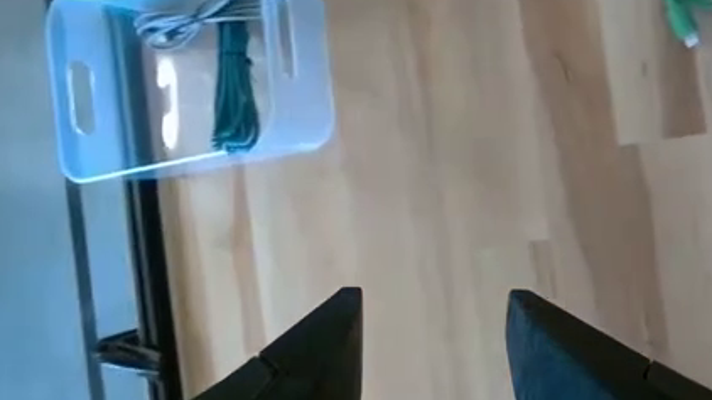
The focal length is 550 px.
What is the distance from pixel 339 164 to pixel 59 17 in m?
0.235

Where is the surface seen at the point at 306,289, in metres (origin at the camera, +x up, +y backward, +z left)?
(-0.067, -0.405, 0.036)

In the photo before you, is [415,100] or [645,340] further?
[415,100]

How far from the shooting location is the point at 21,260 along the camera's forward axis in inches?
79.14

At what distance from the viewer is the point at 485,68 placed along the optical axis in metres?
0.342

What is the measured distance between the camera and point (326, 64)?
15.66 inches

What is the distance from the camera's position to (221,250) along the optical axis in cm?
44.6

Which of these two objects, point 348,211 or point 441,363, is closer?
point 441,363

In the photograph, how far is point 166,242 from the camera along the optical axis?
18.68 inches

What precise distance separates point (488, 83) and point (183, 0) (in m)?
0.235

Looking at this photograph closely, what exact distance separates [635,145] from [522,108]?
0.068 m

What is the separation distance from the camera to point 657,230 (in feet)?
0.959

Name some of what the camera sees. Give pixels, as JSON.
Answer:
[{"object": "dark green cable", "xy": [235, 90]}]

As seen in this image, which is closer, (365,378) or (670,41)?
(670,41)

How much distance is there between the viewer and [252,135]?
12.66 inches

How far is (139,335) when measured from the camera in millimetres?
467

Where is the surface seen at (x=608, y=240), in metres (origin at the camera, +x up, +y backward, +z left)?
(-0.023, -0.304, -0.145)

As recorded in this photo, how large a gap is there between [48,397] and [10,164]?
846mm
